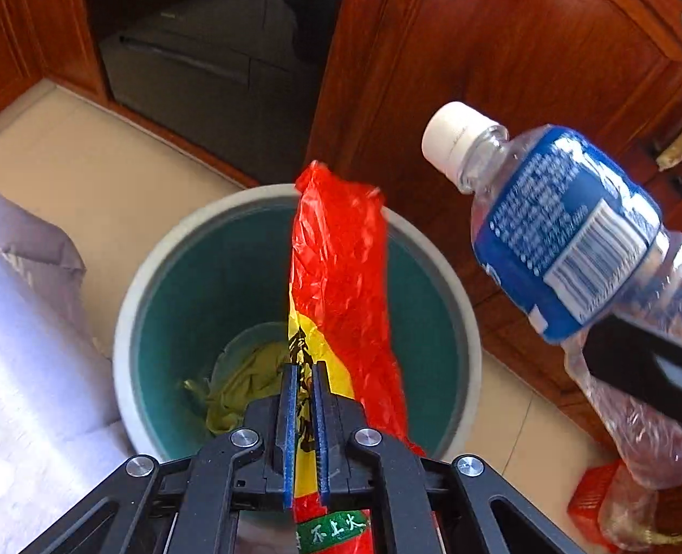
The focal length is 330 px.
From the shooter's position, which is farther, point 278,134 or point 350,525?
point 278,134

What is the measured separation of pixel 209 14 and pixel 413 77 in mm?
298

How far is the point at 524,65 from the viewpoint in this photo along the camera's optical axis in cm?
22.9

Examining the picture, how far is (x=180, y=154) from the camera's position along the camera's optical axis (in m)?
0.712

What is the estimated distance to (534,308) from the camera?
8.5 cm

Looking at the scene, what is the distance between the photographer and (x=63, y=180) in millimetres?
606

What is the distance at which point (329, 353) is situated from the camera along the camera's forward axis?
132 mm

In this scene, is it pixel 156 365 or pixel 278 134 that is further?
pixel 278 134

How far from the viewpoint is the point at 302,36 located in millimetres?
317

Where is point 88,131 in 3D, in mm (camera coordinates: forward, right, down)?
(676, -700, -430)

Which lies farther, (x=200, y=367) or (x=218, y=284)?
(x=200, y=367)

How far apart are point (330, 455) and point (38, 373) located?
0.157 m

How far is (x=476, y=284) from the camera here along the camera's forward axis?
503 millimetres

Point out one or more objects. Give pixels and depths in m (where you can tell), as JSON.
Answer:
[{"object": "tiled floor", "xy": [81, 167], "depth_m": 0.633}, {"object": "bin", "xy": [463, 307], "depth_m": 0.218}, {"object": "crumpled yellowish scrap", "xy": [239, 383]}]

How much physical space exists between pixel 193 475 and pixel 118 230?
0.723 metres

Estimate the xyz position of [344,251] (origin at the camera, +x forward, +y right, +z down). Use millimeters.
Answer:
(149, 2, -11)

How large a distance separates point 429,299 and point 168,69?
0.583 meters

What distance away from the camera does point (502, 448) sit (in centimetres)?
63.0
